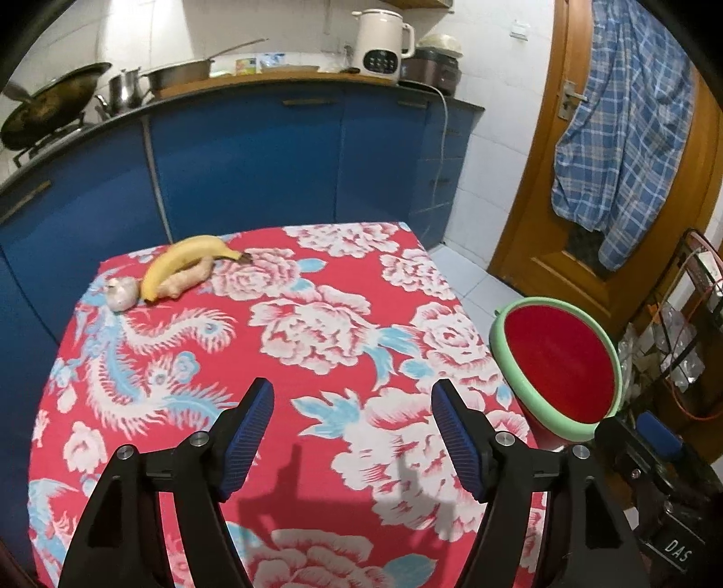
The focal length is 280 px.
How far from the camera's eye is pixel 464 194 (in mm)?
1228

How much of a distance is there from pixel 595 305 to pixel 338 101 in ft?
4.25

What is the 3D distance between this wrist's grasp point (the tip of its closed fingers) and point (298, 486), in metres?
0.12

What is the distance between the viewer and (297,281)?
34.1 centimetres

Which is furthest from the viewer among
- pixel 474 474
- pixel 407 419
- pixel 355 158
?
pixel 355 158

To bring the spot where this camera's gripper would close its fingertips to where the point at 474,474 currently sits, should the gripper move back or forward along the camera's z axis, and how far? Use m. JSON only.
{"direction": "back", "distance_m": 0.063}

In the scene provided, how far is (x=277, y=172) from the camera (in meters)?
0.58

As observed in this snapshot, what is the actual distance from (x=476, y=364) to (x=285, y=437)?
201mm

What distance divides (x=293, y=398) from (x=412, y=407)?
10.6cm

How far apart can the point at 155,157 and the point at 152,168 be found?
2.2 cm

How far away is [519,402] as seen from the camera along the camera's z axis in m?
0.27

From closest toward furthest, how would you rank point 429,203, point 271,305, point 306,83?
point 271,305
point 306,83
point 429,203

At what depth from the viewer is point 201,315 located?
28.8 cm

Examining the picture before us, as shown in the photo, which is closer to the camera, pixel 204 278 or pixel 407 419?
pixel 407 419

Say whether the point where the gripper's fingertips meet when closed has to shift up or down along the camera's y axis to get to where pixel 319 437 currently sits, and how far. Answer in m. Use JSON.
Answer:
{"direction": "down", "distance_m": 0.069}

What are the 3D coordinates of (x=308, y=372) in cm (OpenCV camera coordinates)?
(-4.3, 5.9, 25.2)

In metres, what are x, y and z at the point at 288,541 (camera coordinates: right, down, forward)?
(-0.048, 0.167, 0.145)

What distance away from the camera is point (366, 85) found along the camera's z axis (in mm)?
563

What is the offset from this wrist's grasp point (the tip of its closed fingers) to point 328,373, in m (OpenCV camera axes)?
(-0.024, 0.025, 0.122)

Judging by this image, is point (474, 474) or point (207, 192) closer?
point (474, 474)

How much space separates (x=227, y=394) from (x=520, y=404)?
12.22 inches

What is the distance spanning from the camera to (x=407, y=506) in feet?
0.56

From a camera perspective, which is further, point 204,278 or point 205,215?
point 205,215

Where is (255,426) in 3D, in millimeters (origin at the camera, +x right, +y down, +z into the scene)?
(-37, 43, 92)

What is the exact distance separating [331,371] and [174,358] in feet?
0.55

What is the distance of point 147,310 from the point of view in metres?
0.29

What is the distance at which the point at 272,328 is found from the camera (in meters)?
0.28
